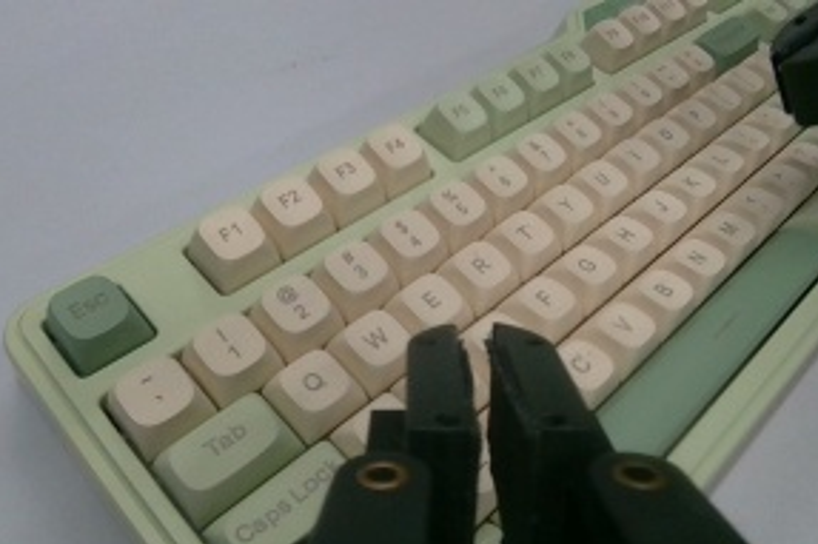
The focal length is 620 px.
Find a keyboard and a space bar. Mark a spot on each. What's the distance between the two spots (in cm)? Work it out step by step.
Keyboard: at (599, 203), depth ~ 19.0 cm
Space bar: at (674, 388), depth ~ 15.2 cm
Gap in the image plane ~ 5.5 cm
Depth gap = 19.0 - 15.2 = 3.8 cm
Distance = sqrt(gap in the image plane**2 + depth gap**2) = sqrt(5.5**2 + 3.8**2) = 6.7 cm
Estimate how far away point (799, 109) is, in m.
0.17
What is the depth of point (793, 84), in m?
0.17
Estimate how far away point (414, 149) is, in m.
0.18
